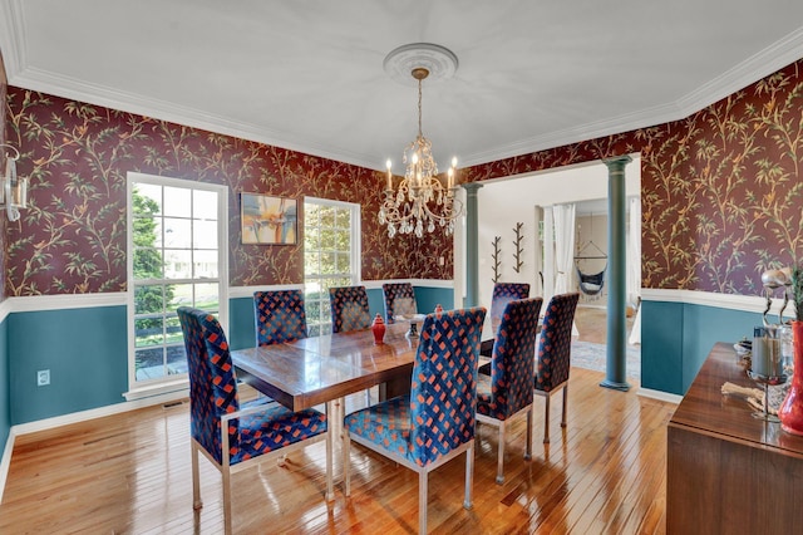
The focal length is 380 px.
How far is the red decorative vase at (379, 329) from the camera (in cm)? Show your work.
Edges: (378, 313), (378, 344)
Physical span ≈ 21.0 cm
Apparent span = 344 - 313 = 31 px
Depth = focal length · physical span / apparent span = 380 · 21.0 / 31 = 257.4 cm
